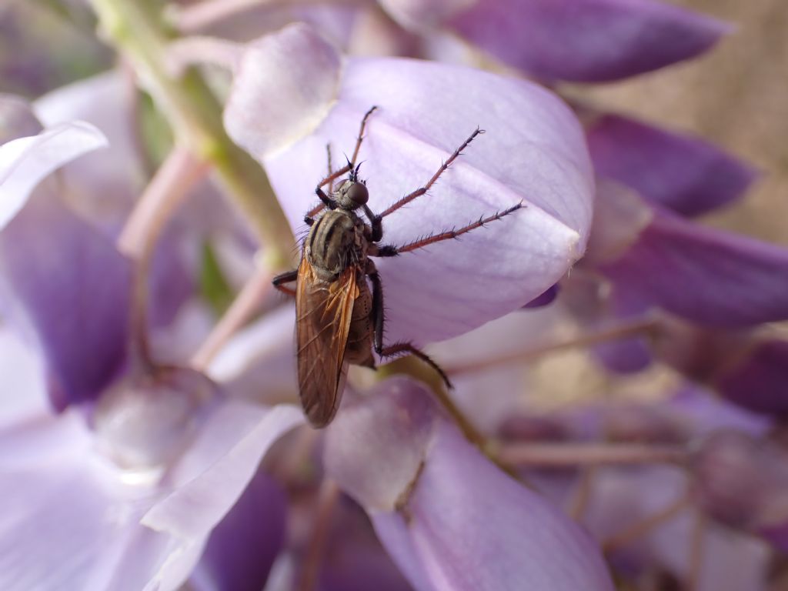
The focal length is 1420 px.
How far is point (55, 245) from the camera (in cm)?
6.8
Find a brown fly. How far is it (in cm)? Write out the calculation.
Location: (347, 287)
Endpoints: (311, 422), (375, 107)
Apparent size = sqrt((375 - 311)^2 + (422 - 107)^2) = 321 px
Real size ≈ 1.5 cm
Distance = focal length * real size / apparent size = 1420 * 1.5 / 321 = 6.6 cm
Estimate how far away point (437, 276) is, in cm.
5.8
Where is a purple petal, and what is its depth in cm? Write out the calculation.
Location: (459, 191)
Endpoints: (248, 75), (572, 261)
Apparent size = sqrt((572 - 248)^2 + (261 - 75)^2) = 374 px
Real size ≈ 1.5 cm
Distance = focal length * real size / apparent size = 1420 * 1.5 / 374 = 5.7 cm
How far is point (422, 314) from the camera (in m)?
0.059
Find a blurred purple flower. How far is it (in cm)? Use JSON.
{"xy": [665, 165], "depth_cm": 7.5}
